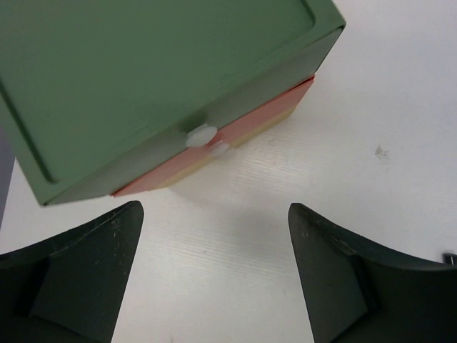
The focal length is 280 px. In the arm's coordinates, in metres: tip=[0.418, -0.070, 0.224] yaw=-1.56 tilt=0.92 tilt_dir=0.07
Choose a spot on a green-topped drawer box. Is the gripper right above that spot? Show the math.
Green-topped drawer box: pixel (157, 71)
Where the gripper would land: (234, 195)
Offset right in the image ≈ -0.029 m
Offset up in the image ≈ 0.069 m
Image right, in the arm's axes = (cos(yaw), sin(yaw)) = (cos(-1.56), sin(-1.56)) = (0.011, -1.000)
Image up, in the arm's axes = (-sin(yaw), cos(yaw)) = (1.000, 0.011)
Move = offset right × image right + offset up × image up = -0.029 × (0.011, -1.000) + 0.069 × (1.000, 0.011) = (0.069, 0.030) m
Target = tip + move = (0.418, -0.070) + (0.069, 0.030) = (0.487, -0.040) m
Length of the move = √(0.069² + 0.030²) = 0.075 m
Lined up (within 0.02 m)? 0.075 ≥ 0.02, so no
